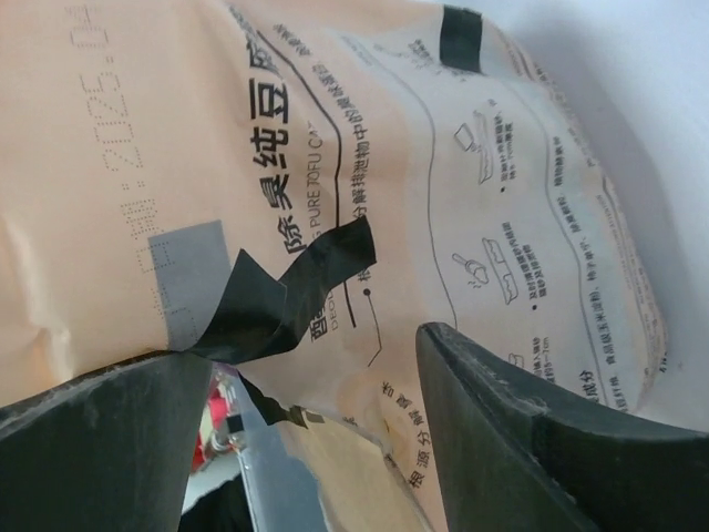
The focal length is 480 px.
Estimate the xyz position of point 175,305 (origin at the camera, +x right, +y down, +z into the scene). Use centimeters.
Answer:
(-4.0, 0.9, 10.3)

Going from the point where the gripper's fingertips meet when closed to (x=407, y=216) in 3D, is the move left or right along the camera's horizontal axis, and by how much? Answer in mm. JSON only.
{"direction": "right", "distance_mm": 30}

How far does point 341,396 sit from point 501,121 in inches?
4.49

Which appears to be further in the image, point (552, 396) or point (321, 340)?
point (321, 340)

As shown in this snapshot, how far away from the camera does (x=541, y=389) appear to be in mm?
90

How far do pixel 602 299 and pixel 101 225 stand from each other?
0.17m

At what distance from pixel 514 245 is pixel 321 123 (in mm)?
83

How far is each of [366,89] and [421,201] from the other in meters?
0.04

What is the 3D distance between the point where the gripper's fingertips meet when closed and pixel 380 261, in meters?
0.03

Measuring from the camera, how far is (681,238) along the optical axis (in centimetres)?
21.3

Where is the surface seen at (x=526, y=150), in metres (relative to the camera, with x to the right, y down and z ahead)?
(0.064, -0.043, 0.183)

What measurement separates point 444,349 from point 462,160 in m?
0.08

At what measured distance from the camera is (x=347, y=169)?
142 millimetres

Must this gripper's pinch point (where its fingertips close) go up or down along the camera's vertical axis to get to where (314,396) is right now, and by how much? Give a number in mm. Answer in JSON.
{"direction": "down", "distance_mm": 22}

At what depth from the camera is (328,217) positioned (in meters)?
0.14

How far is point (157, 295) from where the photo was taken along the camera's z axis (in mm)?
101

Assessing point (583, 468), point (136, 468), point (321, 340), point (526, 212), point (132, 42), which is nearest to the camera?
point (583, 468)

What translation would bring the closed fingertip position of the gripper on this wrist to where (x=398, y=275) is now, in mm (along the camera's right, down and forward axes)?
(27, -15, 6)

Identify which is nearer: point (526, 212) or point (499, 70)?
point (526, 212)

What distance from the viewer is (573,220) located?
186 mm

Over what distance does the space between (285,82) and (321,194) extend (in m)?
0.03

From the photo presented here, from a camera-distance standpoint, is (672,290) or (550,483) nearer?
(550,483)

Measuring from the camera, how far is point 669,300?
0.22 metres

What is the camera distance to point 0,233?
91mm

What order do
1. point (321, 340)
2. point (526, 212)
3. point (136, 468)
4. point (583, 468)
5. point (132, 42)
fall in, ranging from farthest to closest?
point (526, 212)
point (321, 340)
point (132, 42)
point (136, 468)
point (583, 468)

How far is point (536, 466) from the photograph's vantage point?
7.0 cm

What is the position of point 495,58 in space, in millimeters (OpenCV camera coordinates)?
(63, -93, 217)
